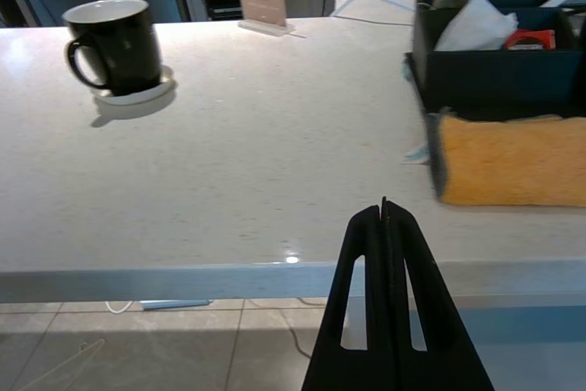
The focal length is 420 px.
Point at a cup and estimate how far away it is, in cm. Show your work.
Pixel: (108, 23)
Edges: (66, 58), (155, 37)
Size in pixels = √((155 - 66)² + (58 - 37)²) = 91 px
Physical size ≈ 9.8 cm
Distance from the camera = focal length · physical size / size in pixels = 420 · 9.8 / 91 = 45.2 cm
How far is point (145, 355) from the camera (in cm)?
120.4
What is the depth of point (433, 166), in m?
0.372
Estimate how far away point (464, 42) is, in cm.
43.1
